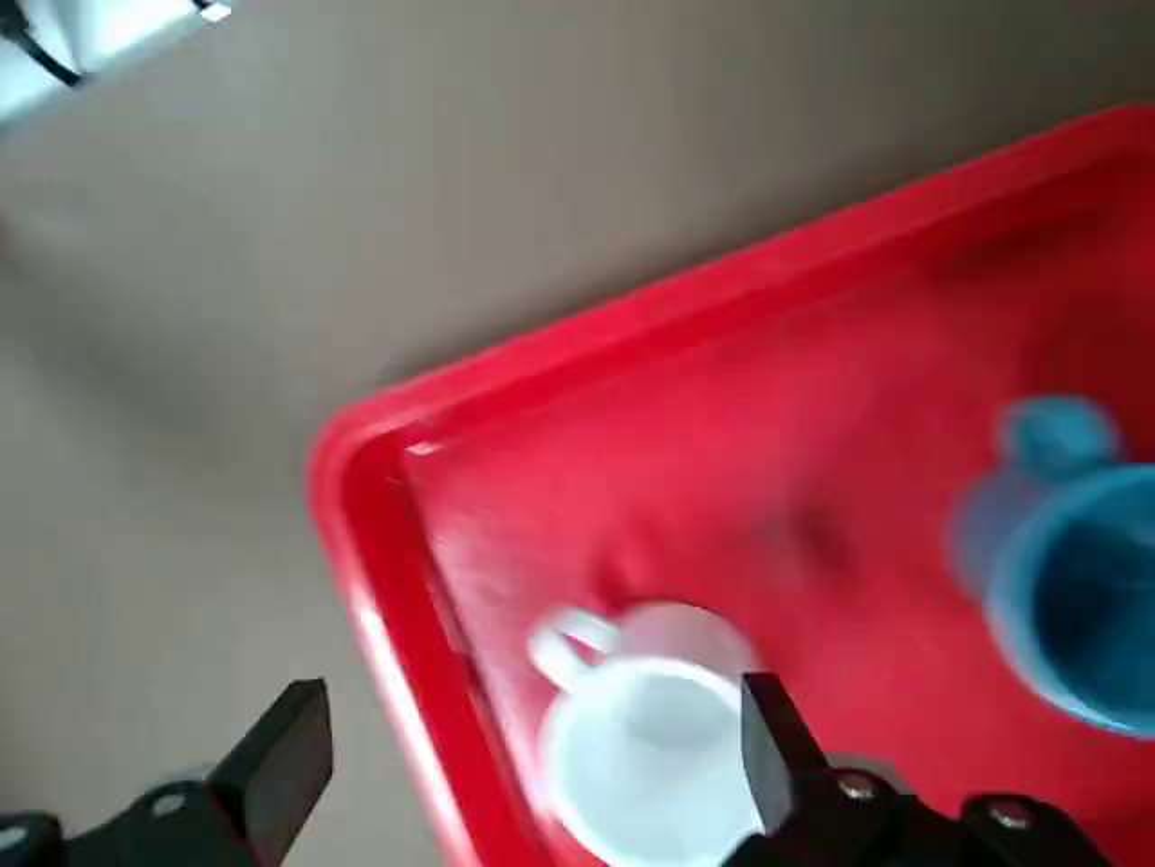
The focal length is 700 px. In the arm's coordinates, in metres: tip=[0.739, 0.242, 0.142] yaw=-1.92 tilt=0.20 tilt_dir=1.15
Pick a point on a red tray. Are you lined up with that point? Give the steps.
Red tray: at (751, 438)
Where the gripper would land: (625, 538)
Offset right in the picture: about 0.049 m
Offset up in the picture: about 0.042 m
Picture right, in the arm's axes = (cos(yaw), sin(yaw)) = (cos(-1.92), sin(-1.92)) = (-0.342, -0.940)
Picture up, in the arm's axes = (-sin(yaw), cos(yaw)) = (0.940, -0.342)
Move = offset right * picture right + offset up * picture up = 0.049 * (-0.342, -0.940) + 0.042 * (0.940, -0.342) = (0.023, -0.060) m
Goal = tip + move = (0.739, 0.242) + (0.023, -0.060) = (0.762, 0.182) m
Length of the move = sqrt(0.023^2 + (-0.060)^2) = 0.064 m
Lined up (within 0.02 m)? 0.064 >= 0.02, so no
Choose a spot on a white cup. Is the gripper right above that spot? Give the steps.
White cup: at (643, 772)
Where the gripper would land: (625, 538)
Offset right in the picture: about 0.011 m
Offset up in the picture: about -0.084 m
Picture right, in the arm's axes = (cos(yaw), sin(yaw)) = (cos(-1.92), sin(-1.92)) = (-0.342, -0.940)
Picture up, in the arm's axes = (-sin(yaw), cos(yaw)) = (0.940, -0.342)
Move = offset right * picture right + offset up * picture up = 0.011 * (-0.342, -0.940) + (-0.084) * (0.940, -0.342) = (-0.083, 0.018) m
Goal = tip + move = (0.739, 0.242) + (-0.083, 0.018) = (0.656, 0.260) m
Length of the move = sqrt((-0.083)^2 + 0.018^2) = 0.085 m
Lined up (within 0.02 m)? 0.085 >= 0.02, so no
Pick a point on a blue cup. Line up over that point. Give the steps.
Blue cup: at (1053, 519)
Where the gripper would land: (625, 538)
Offset right in the picture: about 0.129 m
Offset up in the picture: about 0.028 m
Picture right, in the arm's axes = (cos(yaw), sin(yaw)) = (cos(-1.92), sin(-1.92)) = (-0.342, -0.940)
Picture up, in the arm's axes = (-sin(yaw), cos(yaw)) = (0.940, -0.342)
Move = offset right * picture right + offset up * picture up = 0.129 * (-0.342, -0.940) + 0.028 * (0.940, -0.342) = (-0.018, -0.131) m
Goal = tip + move = (0.739, 0.242) + (-0.018, -0.131) = (0.721, 0.111) m
Length of the move = sqrt((-0.018)^2 + (-0.131)^2) = 0.132 m
Lined up before moving (within 0.02 m)? 0.132 >= 0.02, so no
